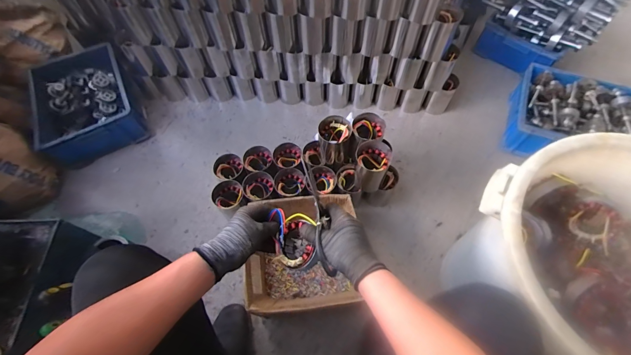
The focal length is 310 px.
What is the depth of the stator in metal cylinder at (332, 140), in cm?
90.1
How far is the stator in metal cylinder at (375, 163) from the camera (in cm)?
87.8
